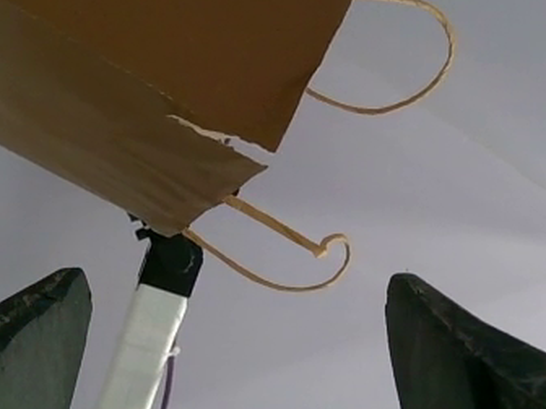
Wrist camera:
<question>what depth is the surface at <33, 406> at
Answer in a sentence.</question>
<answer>The surface at <33, 406> appears at a camera distance of 11.1 cm.</answer>
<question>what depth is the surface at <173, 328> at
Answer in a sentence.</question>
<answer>The surface at <173, 328> appears at a camera distance of 66.3 cm.</answer>
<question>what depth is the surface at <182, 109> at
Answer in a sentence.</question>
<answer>The surface at <182, 109> appears at a camera distance of 19.9 cm.</answer>
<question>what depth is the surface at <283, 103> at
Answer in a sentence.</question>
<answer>The surface at <283, 103> appears at a camera distance of 20.8 cm.</answer>
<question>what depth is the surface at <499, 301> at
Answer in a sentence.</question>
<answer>The surface at <499, 301> appears at a camera distance of 98.6 cm.</answer>
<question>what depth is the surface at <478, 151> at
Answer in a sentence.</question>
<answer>The surface at <478, 151> appears at a camera distance of 95.5 cm.</answer>
